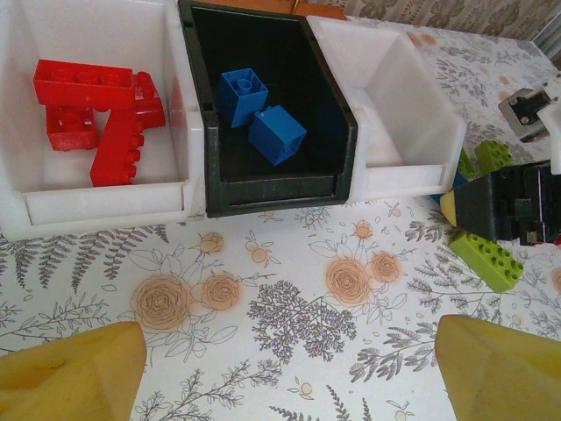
The white bin near column 49, row 197 stays where it is. Does the black bin near column 226, row 39 need to be moved left or right to reach it?
Left
For the white bin near column 49, row 197 to reach the small blue lego near column 277, row 135, which depth direction relative to the camera is needed: farther or closer?
Farther
Is the width of the green brick near column 493, row 263 greater than 0.018m?
Yep
Relative position in the image: is the white bin near column 49, row 197 right or left of the green brick near column 493, row 263?
Left
Horizontal direction for moving the small blue lego near column 277, row 135 to the green brick near column 493, row 263? (left/right)
Right
